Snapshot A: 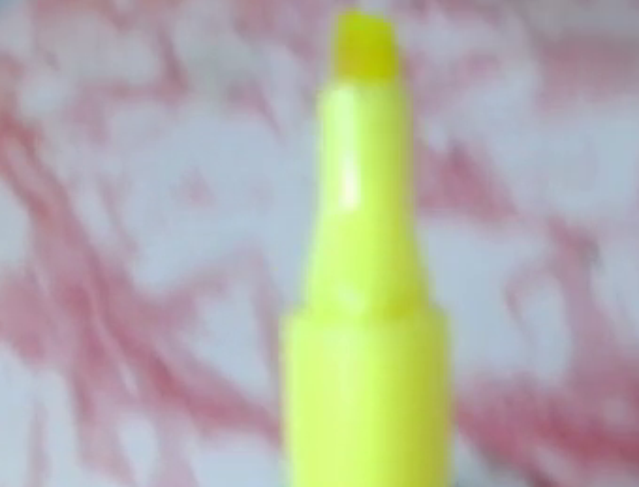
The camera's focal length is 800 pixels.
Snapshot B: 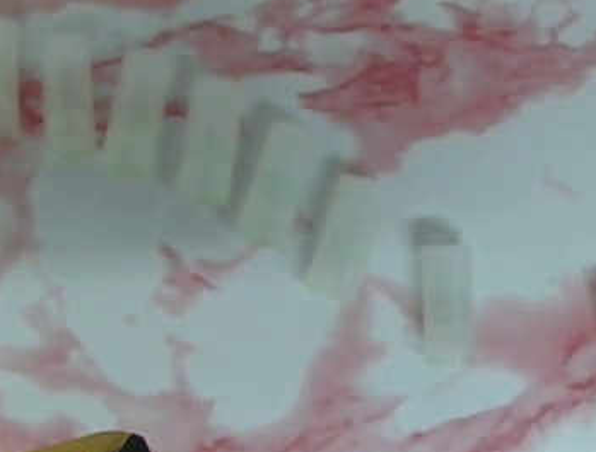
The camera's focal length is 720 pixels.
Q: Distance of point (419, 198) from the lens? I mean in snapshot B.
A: 21.9 centimetres
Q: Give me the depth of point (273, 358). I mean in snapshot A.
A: 28.6 centimetres
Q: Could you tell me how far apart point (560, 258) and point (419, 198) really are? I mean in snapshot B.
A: 5.1 centimetres
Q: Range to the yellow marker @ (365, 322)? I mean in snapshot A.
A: 6.7 centimetres
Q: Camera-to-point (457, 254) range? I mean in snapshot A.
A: 28.2 centimetres
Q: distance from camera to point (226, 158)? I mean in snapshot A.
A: 35.4 centimetres
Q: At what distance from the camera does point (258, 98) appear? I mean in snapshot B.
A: 21.5 centimetres
